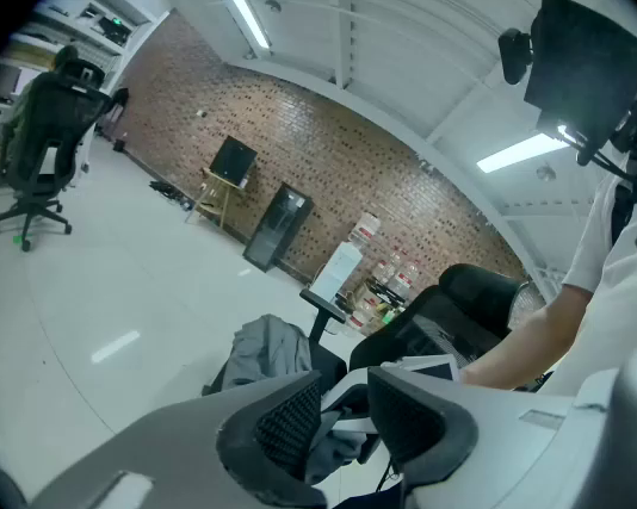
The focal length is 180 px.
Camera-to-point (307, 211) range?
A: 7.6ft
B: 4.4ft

A

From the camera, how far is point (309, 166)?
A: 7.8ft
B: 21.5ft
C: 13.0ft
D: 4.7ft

A

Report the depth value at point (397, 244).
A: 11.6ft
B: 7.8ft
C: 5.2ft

B

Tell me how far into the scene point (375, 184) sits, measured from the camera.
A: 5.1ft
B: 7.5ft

B

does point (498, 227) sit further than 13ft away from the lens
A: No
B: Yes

A

